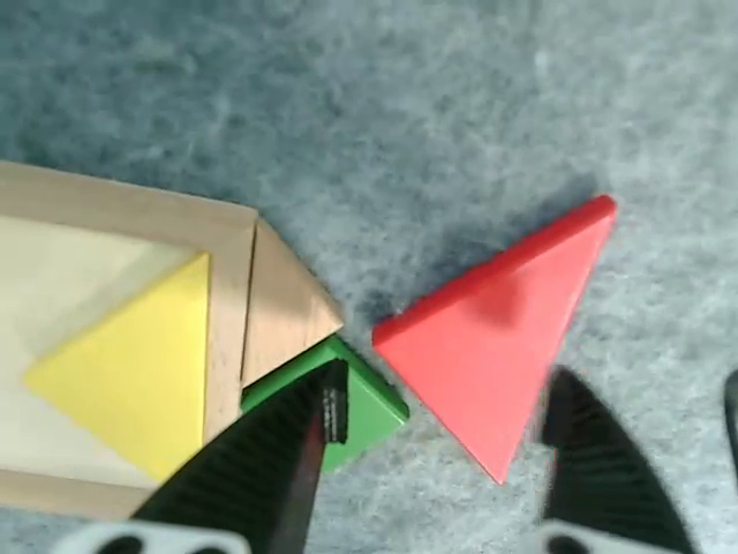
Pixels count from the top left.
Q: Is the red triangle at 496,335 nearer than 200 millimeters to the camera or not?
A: yes
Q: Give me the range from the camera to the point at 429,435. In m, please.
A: The camera is 0.165 meters from the point at 429,435.
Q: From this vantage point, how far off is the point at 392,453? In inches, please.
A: That's 6.7 inches.
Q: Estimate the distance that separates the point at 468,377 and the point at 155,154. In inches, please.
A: Roughly 3.8 inches in a straight line.
